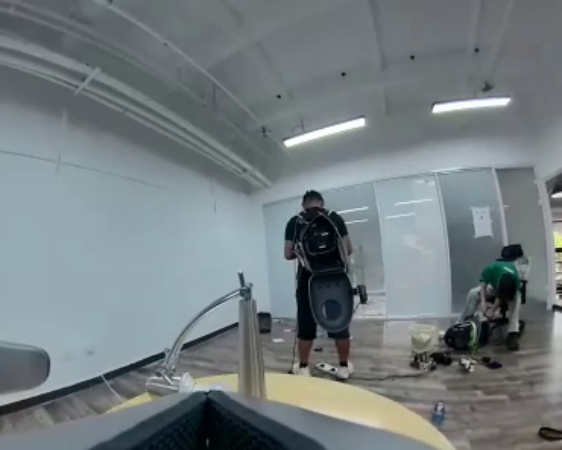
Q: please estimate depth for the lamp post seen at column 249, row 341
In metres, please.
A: 0.256
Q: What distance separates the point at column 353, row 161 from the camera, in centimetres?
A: 453.5
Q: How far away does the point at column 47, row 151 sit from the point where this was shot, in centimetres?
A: 144.7
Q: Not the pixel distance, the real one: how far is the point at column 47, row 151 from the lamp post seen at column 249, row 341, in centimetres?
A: 254.2
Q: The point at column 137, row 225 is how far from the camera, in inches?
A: 89.1
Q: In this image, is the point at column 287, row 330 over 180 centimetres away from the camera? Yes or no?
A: Yes
